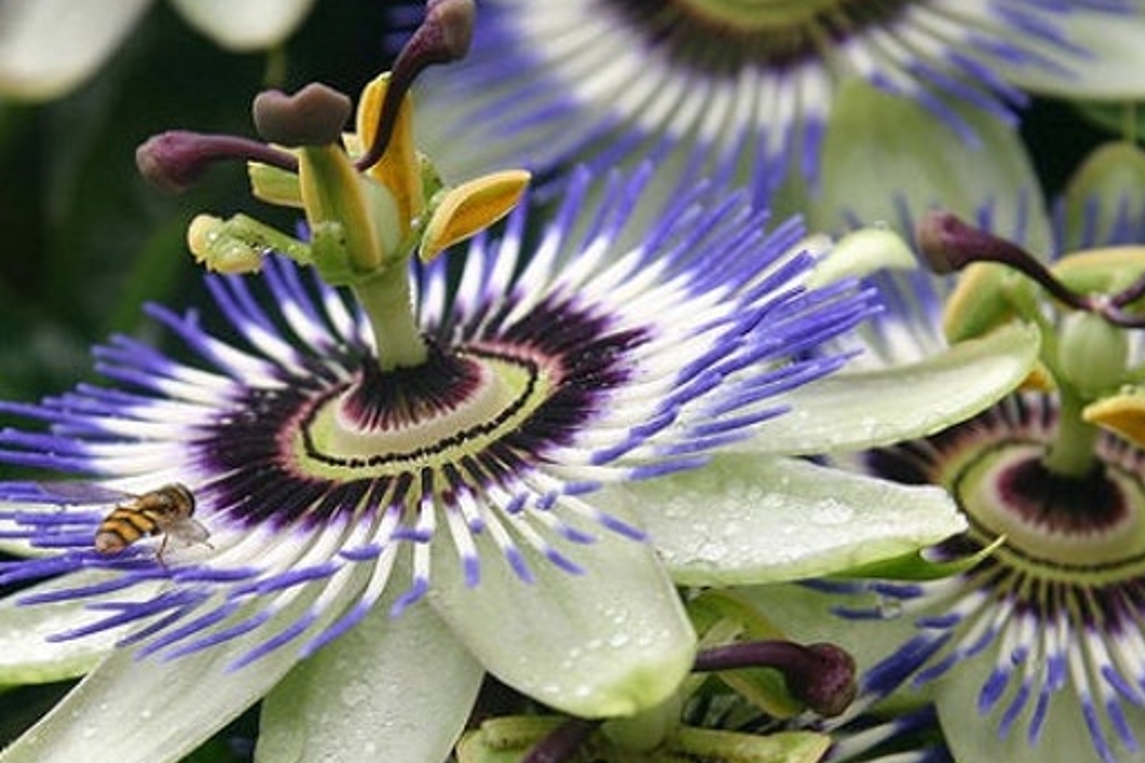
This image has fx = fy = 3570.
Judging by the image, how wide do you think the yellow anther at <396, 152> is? Roughly 4 millimeters.
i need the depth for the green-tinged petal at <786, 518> Roughly 268 millimeters.
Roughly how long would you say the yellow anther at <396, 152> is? Roughly 12 millimeters.
